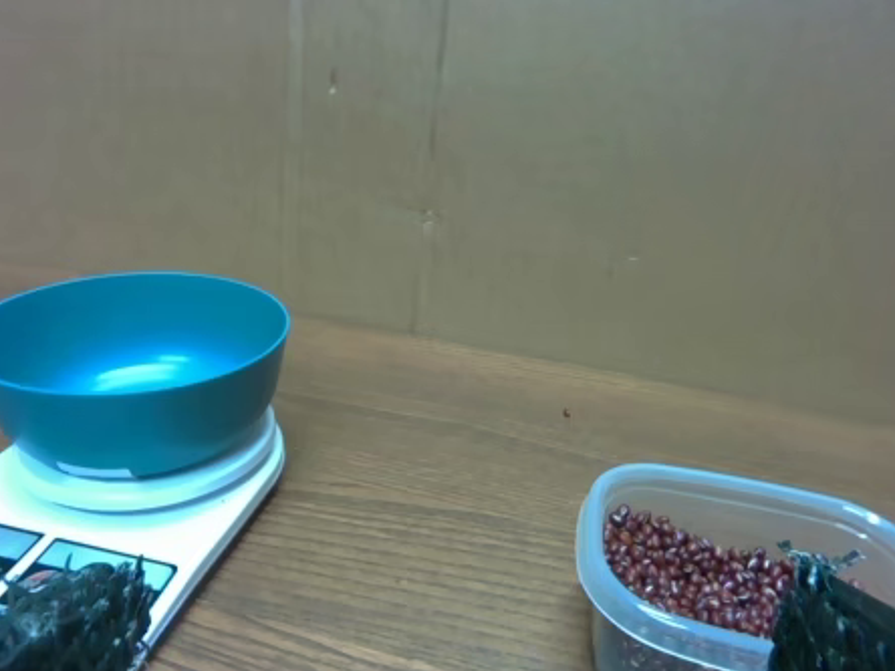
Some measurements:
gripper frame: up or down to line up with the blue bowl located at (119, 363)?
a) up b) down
b

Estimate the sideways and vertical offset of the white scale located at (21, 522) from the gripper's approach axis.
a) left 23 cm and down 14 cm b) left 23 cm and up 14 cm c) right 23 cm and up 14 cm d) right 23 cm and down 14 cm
a

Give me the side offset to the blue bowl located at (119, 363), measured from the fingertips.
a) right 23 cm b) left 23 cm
b

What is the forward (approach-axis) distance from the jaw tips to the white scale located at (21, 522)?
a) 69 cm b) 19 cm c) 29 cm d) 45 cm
b

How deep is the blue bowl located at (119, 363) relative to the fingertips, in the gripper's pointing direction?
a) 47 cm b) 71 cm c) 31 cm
c

